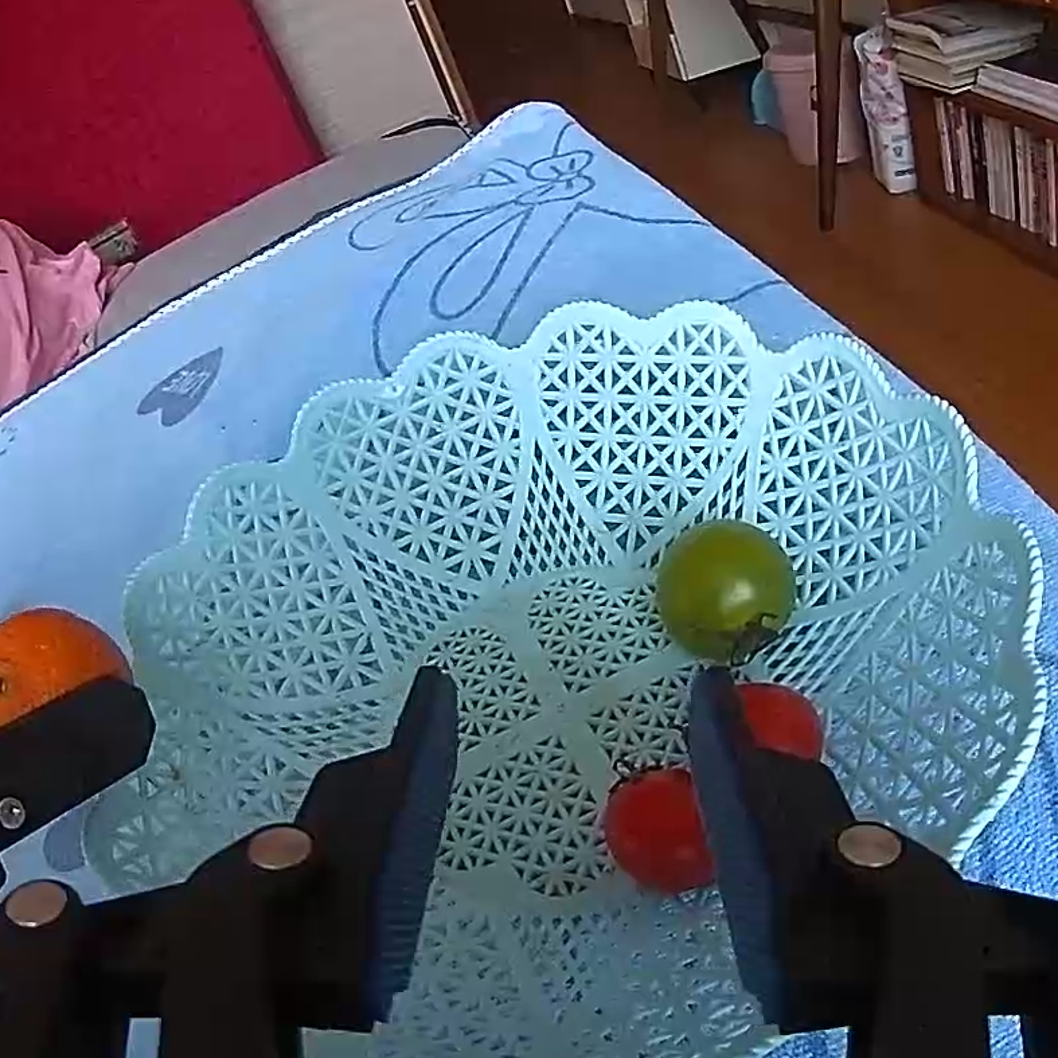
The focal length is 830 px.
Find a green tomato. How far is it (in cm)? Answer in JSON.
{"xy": [721, 578], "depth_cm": 19.4}
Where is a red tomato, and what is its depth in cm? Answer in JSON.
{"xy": [654, 822], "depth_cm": 15.8}
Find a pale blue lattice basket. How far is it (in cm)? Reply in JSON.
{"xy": [475, 511], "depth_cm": 25.7}
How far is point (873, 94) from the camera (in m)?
1.687
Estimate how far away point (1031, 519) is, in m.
0.213
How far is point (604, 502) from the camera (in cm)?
25.2
